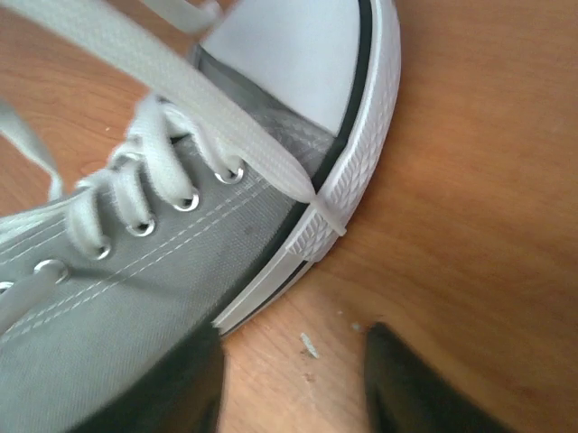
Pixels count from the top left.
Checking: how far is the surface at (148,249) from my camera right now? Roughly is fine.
around 112 millimetres

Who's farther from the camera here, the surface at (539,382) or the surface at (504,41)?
the surface at (504,41)

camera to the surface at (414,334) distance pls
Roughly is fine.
around 116 millimetres

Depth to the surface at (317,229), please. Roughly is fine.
around 116 millimetres

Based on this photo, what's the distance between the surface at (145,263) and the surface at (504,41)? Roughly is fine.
around 143 millimetres

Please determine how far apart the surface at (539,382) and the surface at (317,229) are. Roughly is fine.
around 77 millimetres

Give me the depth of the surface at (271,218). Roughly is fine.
around 112 millimetres

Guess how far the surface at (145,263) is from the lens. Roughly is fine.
around 113 millimetres

